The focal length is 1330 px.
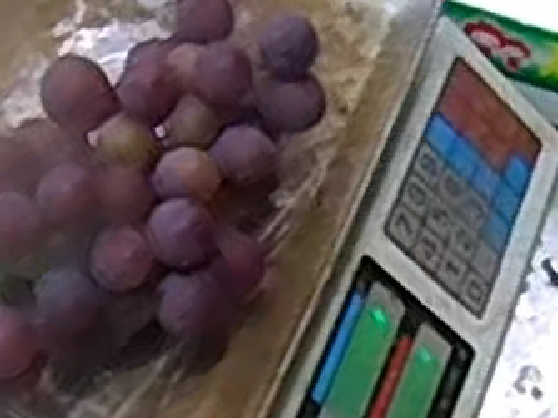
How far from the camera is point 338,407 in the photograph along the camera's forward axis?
1.787ft

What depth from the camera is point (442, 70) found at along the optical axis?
63.2cm

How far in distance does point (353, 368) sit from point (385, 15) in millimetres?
171

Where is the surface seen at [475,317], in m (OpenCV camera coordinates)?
(0.092, 0.050, 0.613)

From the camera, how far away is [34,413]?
0.507 meters

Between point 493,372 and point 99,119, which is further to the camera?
point 493,372

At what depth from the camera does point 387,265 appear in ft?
1.906

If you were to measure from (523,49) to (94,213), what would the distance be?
294 millimetres

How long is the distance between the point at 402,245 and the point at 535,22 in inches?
6.80

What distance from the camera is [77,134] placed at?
0.491 m

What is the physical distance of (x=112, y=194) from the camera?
18.55 inches

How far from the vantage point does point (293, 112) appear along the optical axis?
51.8cm

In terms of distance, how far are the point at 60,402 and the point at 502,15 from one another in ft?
1.009

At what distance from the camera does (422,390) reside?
1.909 ft

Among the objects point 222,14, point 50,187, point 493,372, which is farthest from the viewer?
point 493,372

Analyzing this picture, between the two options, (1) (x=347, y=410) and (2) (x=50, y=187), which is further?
(1) (x=347, y=410)

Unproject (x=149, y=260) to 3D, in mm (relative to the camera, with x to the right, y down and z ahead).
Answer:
(-45, 18, 466)

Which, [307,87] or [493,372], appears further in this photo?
[493,372]

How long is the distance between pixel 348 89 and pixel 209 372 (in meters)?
0.152

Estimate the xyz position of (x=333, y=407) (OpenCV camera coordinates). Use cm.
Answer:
(2.3, 8.1, 54.2)

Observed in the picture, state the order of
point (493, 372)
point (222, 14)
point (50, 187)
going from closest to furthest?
point (50, 187) → point (222, 14) → point (493, 372)

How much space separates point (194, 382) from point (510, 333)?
0.195 m

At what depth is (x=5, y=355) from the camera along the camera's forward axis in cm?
43.4
